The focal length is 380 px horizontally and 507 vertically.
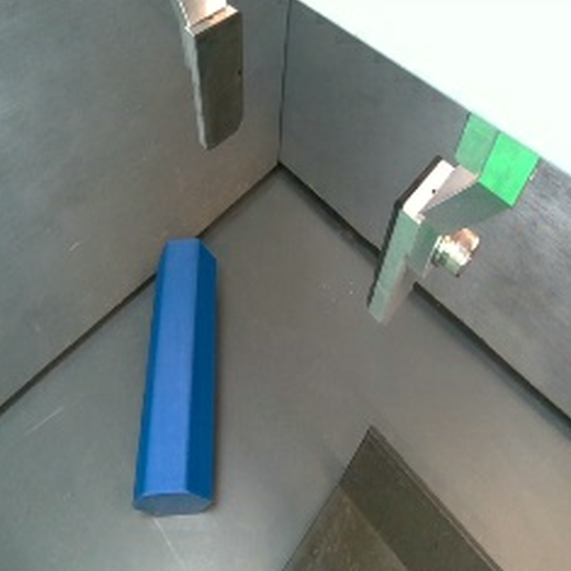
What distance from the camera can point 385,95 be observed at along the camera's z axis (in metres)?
0.352

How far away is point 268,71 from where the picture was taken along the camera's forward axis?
390mm

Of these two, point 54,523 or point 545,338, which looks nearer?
point 54,523

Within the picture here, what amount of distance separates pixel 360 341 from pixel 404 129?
148mm

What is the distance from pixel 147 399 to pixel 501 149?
0.760ft

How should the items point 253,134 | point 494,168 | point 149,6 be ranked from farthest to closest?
point 253,134 > point 149,6 > point 494,168

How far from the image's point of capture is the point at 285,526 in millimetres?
259

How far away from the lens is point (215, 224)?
0.376 metres

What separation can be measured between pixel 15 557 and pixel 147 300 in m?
0.164

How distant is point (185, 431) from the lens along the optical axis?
239mm

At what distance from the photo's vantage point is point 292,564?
24.3 cm

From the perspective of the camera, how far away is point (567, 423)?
0.297 m

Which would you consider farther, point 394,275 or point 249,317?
point 249,317

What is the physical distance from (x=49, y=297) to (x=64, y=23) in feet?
0.537

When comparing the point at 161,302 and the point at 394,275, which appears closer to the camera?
the point at 394,275

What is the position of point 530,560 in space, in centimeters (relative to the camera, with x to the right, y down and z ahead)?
(16.0, 13.5, 25.5)

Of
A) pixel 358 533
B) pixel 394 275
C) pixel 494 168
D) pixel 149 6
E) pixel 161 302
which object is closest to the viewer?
pixel 494 168

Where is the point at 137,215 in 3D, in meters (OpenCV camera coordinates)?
(-0.130, -0.046, 0.328)

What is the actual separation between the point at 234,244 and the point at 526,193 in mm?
247

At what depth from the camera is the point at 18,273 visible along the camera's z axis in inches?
11.07

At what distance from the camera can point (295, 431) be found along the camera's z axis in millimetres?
288

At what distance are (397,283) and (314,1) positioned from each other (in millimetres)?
67

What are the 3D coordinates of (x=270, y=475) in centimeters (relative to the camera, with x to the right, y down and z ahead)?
(-1.1, 10.2, 27.3)
